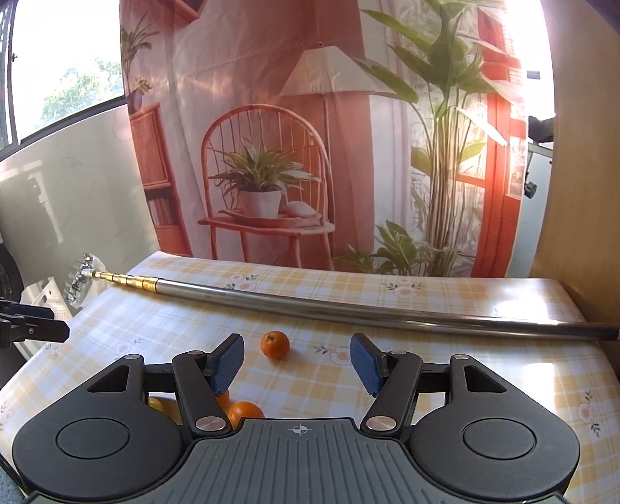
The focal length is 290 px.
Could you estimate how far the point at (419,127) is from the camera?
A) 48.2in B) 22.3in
B
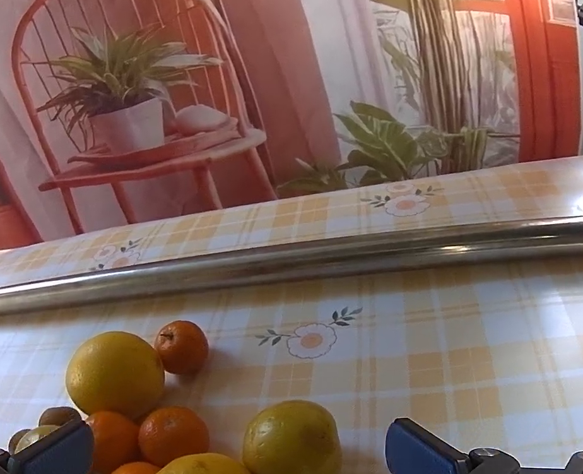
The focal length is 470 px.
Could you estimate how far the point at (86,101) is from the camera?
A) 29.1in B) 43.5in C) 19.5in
A
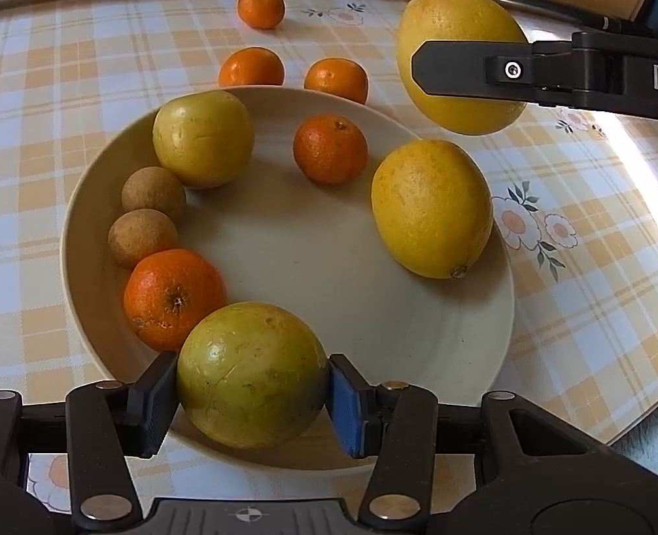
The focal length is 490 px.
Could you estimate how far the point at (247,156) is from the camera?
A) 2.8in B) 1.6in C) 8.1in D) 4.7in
C
